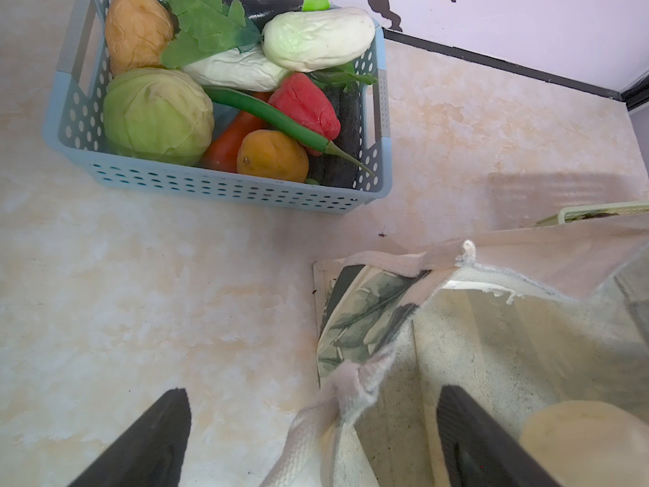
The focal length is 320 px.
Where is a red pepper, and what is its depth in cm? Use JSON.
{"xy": [298, 99], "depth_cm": 32.1}
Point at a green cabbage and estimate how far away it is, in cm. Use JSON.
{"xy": [159, 119], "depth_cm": 26.3}
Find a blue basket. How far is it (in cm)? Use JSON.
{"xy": [74, 135], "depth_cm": 26.2}
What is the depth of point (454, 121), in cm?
48.1
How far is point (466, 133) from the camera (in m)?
0.483
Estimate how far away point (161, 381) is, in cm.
28.9
